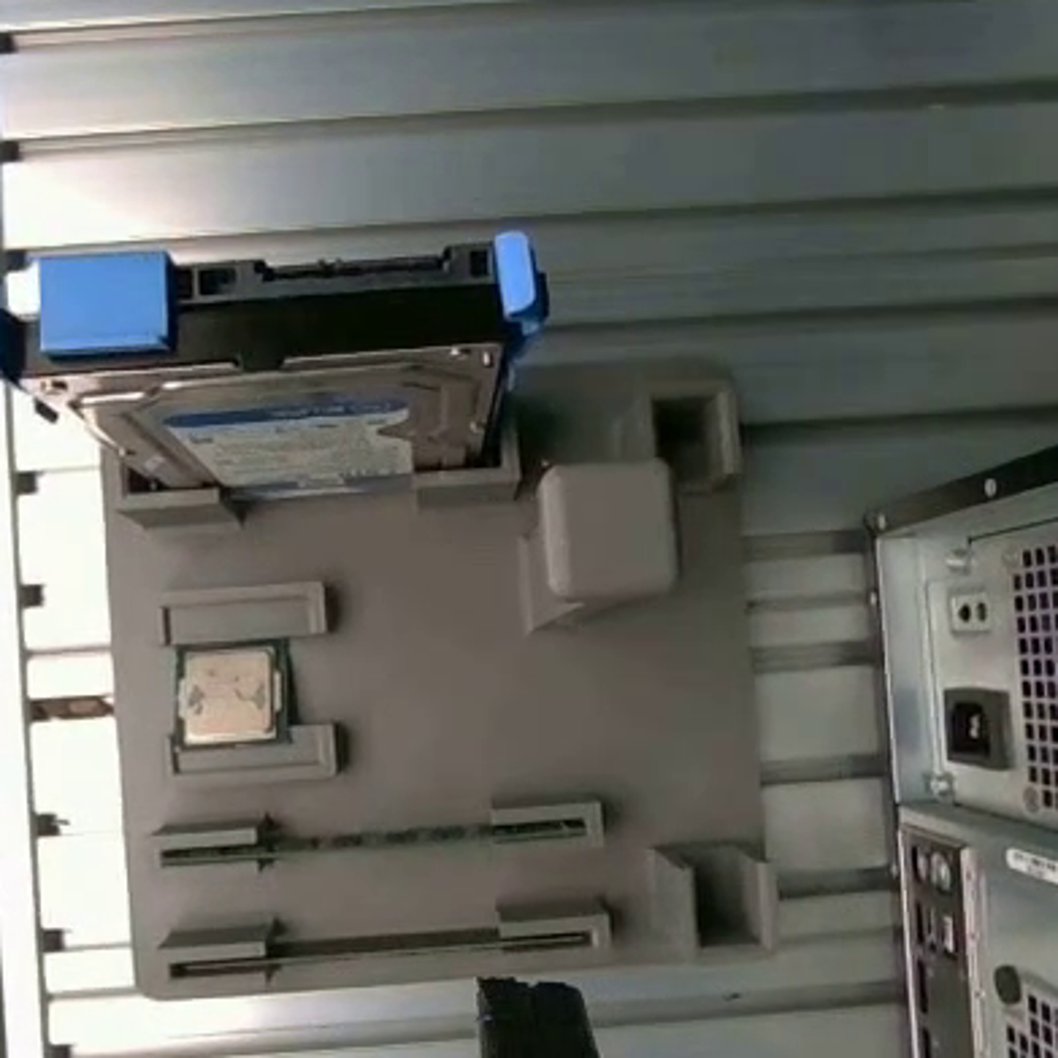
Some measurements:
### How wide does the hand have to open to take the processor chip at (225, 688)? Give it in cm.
3.5

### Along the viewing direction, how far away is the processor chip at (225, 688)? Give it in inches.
14.0

